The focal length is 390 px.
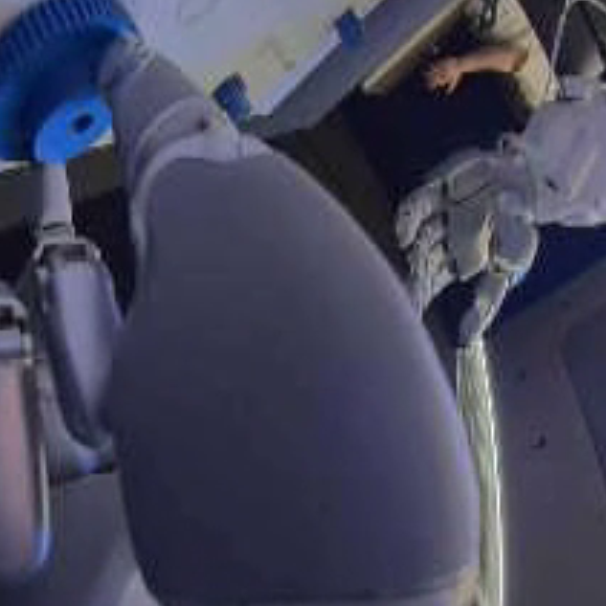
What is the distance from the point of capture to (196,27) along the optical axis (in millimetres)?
146

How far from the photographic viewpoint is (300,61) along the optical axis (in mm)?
310

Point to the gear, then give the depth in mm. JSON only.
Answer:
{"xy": [56, 73], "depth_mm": 84}

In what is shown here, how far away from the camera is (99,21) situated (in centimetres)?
8.3

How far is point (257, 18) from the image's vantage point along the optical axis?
183 millimetres

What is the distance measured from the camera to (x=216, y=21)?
154 millimetres
